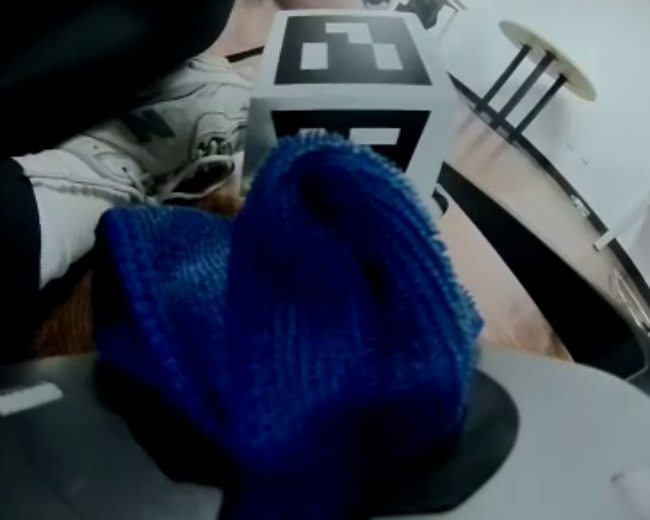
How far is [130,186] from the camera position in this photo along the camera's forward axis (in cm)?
14.0

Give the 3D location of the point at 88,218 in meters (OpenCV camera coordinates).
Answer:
(-0.127, -0.014, 0.117)

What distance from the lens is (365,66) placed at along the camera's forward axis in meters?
0.069

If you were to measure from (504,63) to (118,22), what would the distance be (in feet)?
9.723

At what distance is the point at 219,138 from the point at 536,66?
96.15 inches

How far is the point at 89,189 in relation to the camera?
11.4cm

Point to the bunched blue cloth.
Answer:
(307, 303)

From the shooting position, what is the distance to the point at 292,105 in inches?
2.70

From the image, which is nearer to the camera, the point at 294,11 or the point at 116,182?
the point at 294,11

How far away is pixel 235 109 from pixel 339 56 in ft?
0.498

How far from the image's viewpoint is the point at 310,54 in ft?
0.235

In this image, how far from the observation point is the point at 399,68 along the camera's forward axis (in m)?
0.069

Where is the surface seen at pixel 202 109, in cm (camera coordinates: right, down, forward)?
(-9.6, -10.9, 17.1)

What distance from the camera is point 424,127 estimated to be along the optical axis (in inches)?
3.01

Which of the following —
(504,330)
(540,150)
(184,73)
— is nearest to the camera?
(184,73)

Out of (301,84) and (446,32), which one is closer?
(301,84)

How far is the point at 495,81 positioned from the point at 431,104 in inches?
112.45

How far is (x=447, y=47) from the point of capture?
6.798 feet
